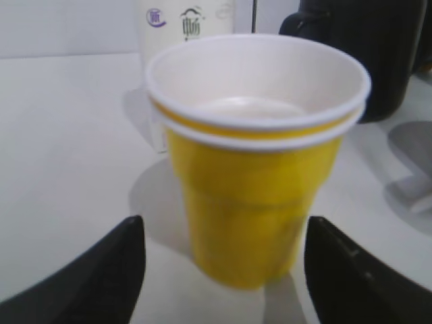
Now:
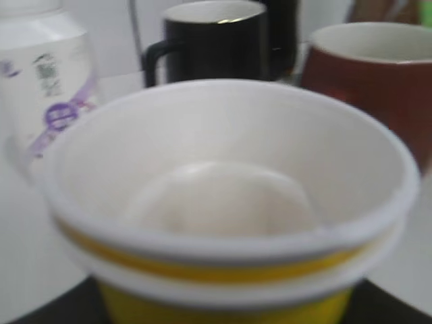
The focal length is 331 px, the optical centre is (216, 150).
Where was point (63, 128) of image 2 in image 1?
hidden
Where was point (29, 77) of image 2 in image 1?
[174, 30]
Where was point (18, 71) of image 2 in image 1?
[164, 22]
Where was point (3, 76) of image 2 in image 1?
[149, 25]
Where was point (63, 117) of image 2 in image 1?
hidden
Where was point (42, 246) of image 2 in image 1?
[159, 205]
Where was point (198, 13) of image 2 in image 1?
out of view
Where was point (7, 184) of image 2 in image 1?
[124, 137]
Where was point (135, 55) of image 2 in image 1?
[247, 30]
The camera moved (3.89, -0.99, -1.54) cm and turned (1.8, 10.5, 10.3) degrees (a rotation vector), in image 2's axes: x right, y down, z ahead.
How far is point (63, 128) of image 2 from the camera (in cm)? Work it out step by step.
Match in image 1: hidden, so can't triangulate
Depth by eye ≈ 20.7 cm
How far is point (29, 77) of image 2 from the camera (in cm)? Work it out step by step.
Match in image 1: (174, 30)
Lens distortion: small
Corrected for the turn = (174, 30) rotated by (-1.8, -10.5, -10.3) degrees = (90, 52)
Parallax in x = 90 - 29 = 61 px
Pixels from centre = 90 - 216 = -126 px
Depth = (focal length * move right - pixels from centre * move ahead) / parallax = (331 * 3.89 - (-126) * (-1.54)) / 61 = (1287.59 - 194.04) / 61 = 1093.55 / 61 = 17.9 cm
